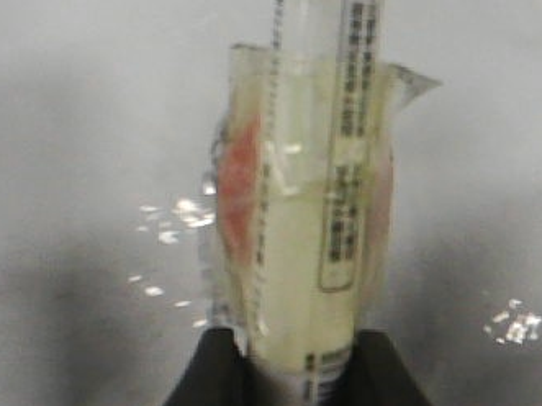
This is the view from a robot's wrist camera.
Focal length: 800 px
which is nearer, the spot at pixel (264,95) or the spot at pixel (449,262)
The spot at pixel (264,95)
At what distance from the camera does the spot at pixel (272,207) appear in cm? A rough figure will do.
10 cm
which is deeper the spot at pixel (289,225) or the spot at pixel (97,241)
The spot at pixel (97,241)
If you stretched a string from the spot at pixel (289,225) straight to the spot at pixel (449,262), how long would it be in cm? A rough figure will do.
14 cm
How far does the camera sit from the spot at pixel (58,257) in cm? A rough figure will do.
16 cm
